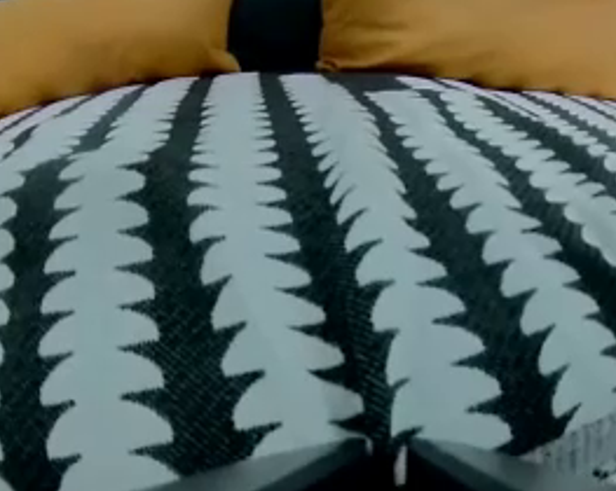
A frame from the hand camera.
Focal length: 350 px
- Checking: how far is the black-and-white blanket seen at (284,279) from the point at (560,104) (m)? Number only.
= 0.395
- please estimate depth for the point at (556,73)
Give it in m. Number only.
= 0.368
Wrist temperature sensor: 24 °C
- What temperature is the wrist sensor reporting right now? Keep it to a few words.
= 24 °C
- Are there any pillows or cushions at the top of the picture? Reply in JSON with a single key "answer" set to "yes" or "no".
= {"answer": "yes"}
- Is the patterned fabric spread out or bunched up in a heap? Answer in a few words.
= Spread out
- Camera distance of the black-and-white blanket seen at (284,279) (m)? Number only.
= 0.133
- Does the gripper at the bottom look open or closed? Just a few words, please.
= Nearly closed
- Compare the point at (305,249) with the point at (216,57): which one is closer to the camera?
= point at (305,249)
